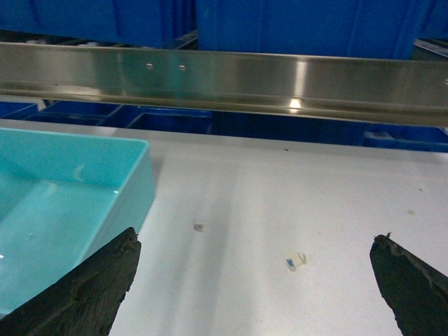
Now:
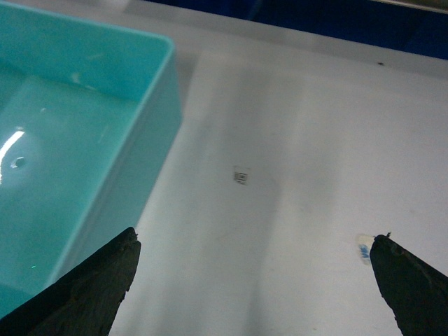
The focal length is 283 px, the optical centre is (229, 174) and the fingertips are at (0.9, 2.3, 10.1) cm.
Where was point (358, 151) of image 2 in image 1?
[278, 201]
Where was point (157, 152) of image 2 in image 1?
[137, 214]
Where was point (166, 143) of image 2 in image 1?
[143, 210]
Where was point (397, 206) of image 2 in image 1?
[309, 231]
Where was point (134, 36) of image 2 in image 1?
[119, 141]
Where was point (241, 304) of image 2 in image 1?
[205, 311]
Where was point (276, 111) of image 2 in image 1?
[220, 184]
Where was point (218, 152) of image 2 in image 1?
[181, 213]
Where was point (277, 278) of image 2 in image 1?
[230, 290]
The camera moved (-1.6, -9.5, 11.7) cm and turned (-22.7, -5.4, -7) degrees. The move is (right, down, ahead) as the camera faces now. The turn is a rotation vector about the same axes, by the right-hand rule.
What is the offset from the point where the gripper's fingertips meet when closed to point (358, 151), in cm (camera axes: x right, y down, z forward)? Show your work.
In image 1: (278, 201)
Lens distortion: small
Without the rotation = (278, 201) rotated by (22.7, 5.4, 7) degrees = (312, 94)
Disparity in y = 94 − 151 = -57 px
Pixels from centre = 94 − 174 = -80 px
Depth = (focal length × move down − pixels from centre × move ahead) ÷ disparity = (283 × (-9.5) − (-80) × 11.7) ÷ (-57) = (-2688.5 − (-936)) ÷ (-57) = -1752.5 ÷ (-57) = 30.7 cm
Right of the camera = (x − centre x) × depth ÷ focal length = (358 − 229) × 30.7 ÷ 283 = 14.0 cm
Down from the camera = (y − centre y) × depth ÷ focal length = (151 − 174) × 30.7 ÷ 283 = -2.5 cm
Offset = (right, down, depth) − fingertips = (14.0, -2.5, 30.7) − (0.9, 2.3, 10.1) = (13.1, -4.8, 20.6) cm
Between the fingers? no
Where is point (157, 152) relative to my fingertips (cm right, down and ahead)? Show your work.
In image 1: (137, 214)
Lens distortion: small
Without the rotation = (137, 214) rotated by (22.7, 5.4, 7) degrees = (166, 90)
Disparity in y = 90 − 152 = -62 px
Pixels from centre = 90 − 174 = -84 px
Depth = (focal length × move down − pixels from centre × move ahead) ÷ disparity = (283 × (-9.5) − (-84) × 11.7) ÷ (-62) = (-2688.5 − (-982.8)) ÷ (-62) = -1705.7 ÷ (-62) = 27.5 cm
Right of the camera = (x − centre x) × depth ÷ focal length = (157 − 229) × 27.5 ÷ 283 = -7.0 cm
Down from the camera = (y − centre y) × depth ÷ focal length = (152 − 174) × 27.5 ÷ 283 = -2.1 cm
Offset = (right, down, depth) − fingertips = (-7.0, -2.1, 27.5) − (0.9, 2.3, 10.1) = (-7.9, -4.4, 17.4) cm
Between the fingers? no
